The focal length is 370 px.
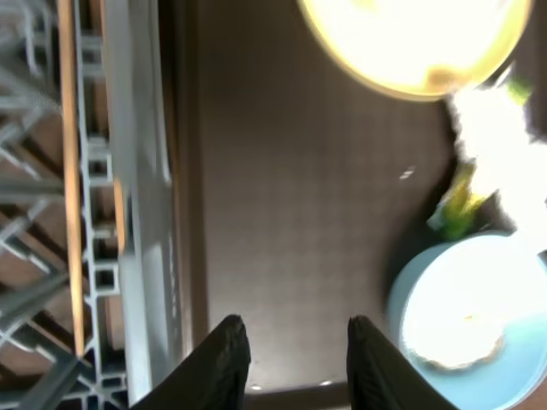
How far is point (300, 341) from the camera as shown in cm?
26.0

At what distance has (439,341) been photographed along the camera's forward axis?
0.269m

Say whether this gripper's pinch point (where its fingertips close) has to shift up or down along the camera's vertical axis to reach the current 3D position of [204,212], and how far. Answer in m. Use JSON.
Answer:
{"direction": "up", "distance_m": 0.029}

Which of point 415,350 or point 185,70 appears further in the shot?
point 415,350

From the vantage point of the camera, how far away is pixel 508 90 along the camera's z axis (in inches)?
11.06

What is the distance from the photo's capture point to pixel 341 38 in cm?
25.9

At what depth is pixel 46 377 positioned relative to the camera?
0.210 metres

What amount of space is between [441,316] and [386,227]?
7.7 centimetres

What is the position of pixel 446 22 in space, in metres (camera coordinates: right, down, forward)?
(0.130, -0.137, 0.269)

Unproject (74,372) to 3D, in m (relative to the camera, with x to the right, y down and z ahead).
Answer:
(-0.116, 0.099, 0.221)

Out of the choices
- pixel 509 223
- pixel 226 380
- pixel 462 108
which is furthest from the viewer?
pixel 509 223

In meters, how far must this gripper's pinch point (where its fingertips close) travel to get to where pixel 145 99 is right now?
0.142

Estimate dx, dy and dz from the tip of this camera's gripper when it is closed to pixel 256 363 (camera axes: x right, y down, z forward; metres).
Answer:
(-0.015, 0.075, 0.159)

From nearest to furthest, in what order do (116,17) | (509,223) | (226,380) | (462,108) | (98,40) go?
1. (226,380)
2. (116,17)
3. (98,40)
4. (462,108)
5. (509,223)

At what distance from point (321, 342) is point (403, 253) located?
0.089 metres

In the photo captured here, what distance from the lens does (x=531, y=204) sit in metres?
0.273

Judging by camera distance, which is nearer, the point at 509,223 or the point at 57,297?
the point at 57,297

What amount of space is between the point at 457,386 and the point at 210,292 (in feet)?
0.631

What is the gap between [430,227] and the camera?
27.5 cm

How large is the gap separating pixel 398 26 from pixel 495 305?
0.223 meters

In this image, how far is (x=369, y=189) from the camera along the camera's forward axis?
0.267 metres

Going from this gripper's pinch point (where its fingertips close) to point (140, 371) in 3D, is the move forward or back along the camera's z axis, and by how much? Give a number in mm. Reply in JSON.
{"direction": "forward", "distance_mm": 55}

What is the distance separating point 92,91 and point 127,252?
0.134 meters

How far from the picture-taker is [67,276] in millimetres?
230

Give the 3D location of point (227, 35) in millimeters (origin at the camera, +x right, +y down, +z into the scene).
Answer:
(-30, -113, 248)

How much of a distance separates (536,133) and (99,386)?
0.366 meters

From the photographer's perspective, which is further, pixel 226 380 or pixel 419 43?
pixel 419 43
